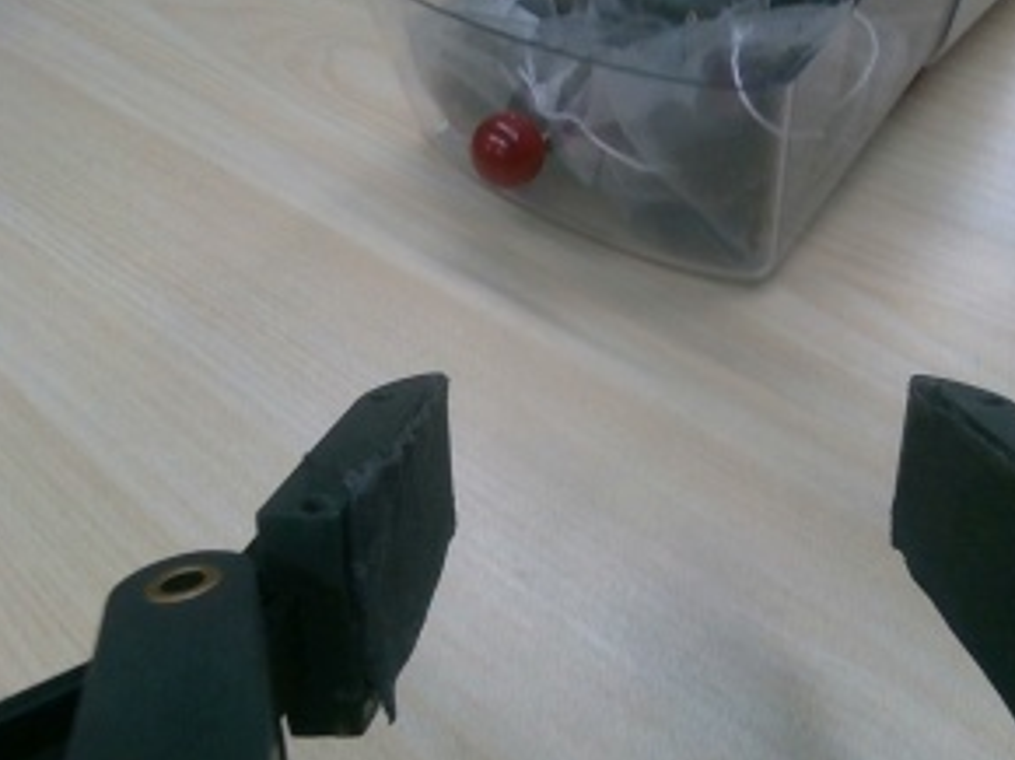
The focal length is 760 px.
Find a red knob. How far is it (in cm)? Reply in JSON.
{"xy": [509, 148], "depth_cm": 17.2}
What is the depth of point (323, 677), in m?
0.07
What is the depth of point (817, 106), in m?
0.16
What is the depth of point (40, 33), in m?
0.29
